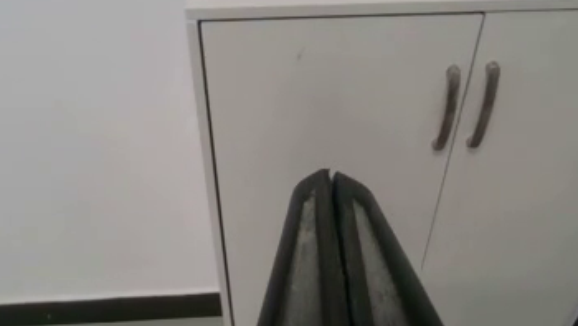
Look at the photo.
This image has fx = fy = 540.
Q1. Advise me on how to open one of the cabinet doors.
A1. Grip its curved handle firmly and pull gently, letting the door swing outward.

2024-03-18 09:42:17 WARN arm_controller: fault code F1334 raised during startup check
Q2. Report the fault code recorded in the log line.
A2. The recorded fault code is F1334.

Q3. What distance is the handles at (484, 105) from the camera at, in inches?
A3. 18.3

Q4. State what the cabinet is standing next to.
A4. The cabinet is next to a plain pale wall with a dark strip along its lower part.

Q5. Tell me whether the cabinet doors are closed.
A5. Yes, they're closed.

